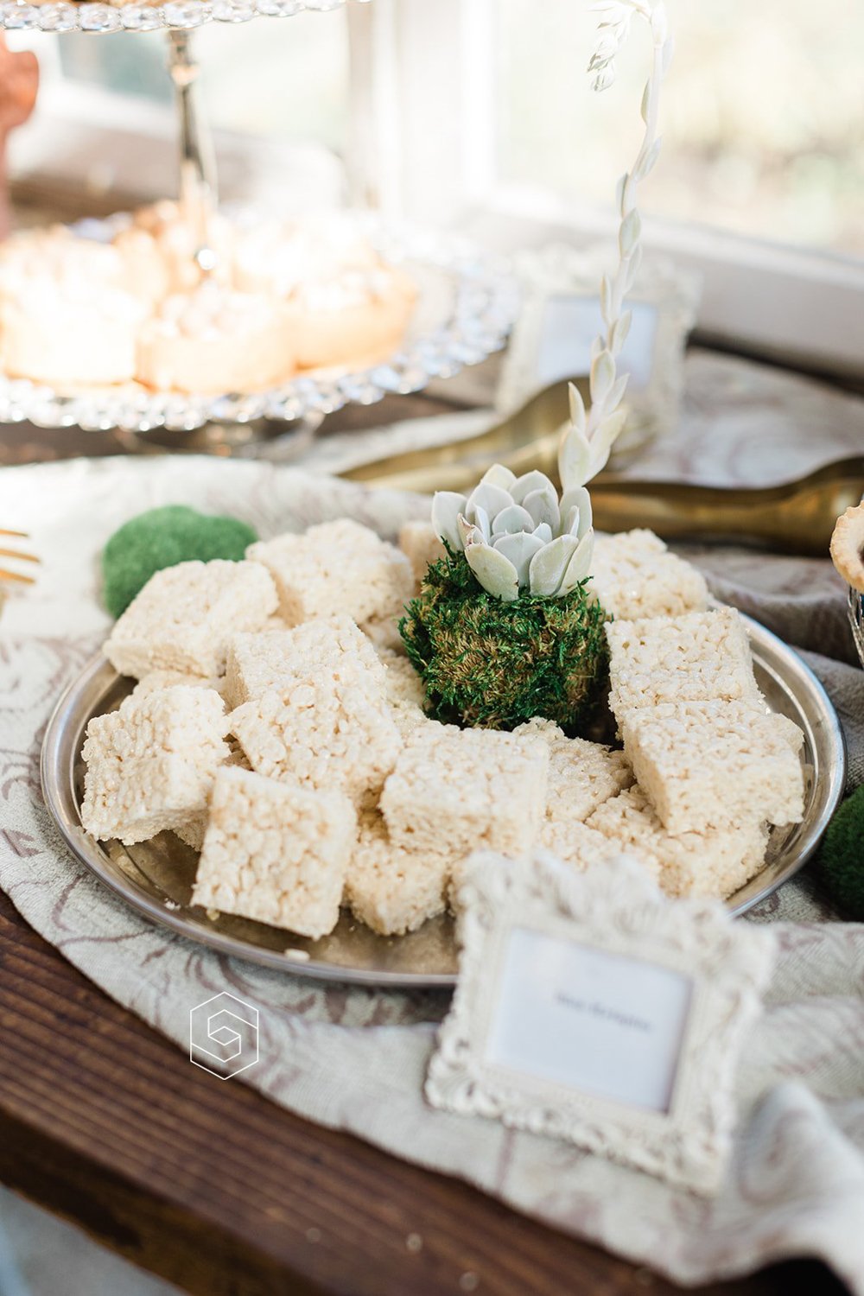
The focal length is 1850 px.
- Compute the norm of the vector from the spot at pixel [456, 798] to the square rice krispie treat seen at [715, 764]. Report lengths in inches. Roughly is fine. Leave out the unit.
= 4
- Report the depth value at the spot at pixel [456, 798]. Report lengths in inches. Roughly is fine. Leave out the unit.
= 28
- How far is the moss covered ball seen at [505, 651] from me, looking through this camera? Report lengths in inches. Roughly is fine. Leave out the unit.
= 30
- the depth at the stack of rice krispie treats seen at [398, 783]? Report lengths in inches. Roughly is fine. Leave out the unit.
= 28
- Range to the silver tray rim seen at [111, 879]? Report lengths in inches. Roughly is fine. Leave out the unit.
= 29
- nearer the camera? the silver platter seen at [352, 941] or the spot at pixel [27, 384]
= silver platter seen at [352, 941]
